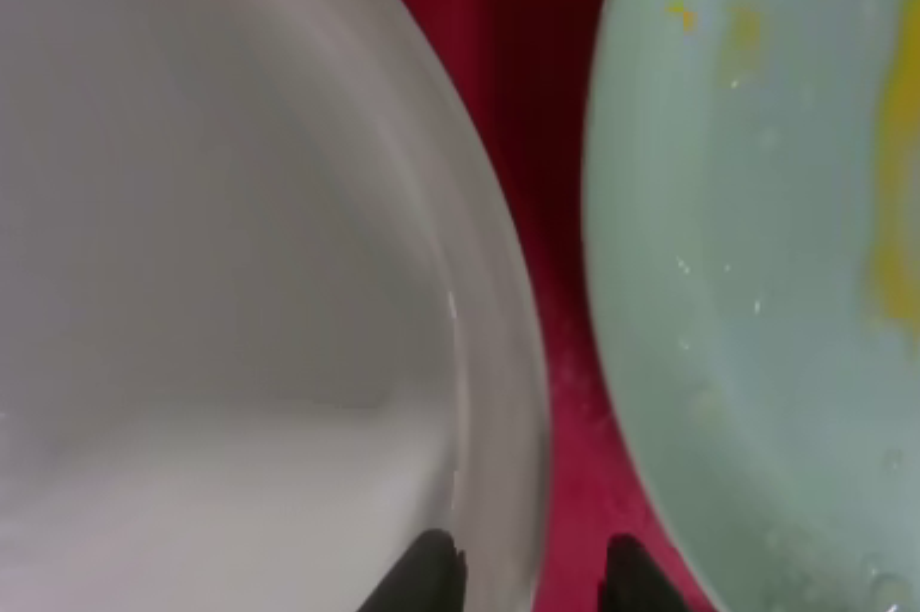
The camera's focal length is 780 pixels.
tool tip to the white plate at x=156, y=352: 67mm
